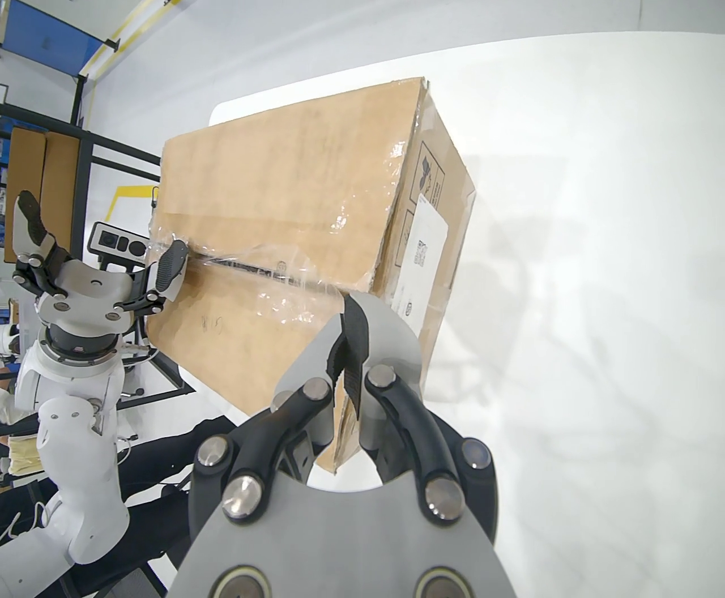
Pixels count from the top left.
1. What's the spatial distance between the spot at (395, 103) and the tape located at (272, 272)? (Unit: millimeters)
134
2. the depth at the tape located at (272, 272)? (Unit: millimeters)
200
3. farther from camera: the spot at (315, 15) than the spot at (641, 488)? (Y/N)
Y
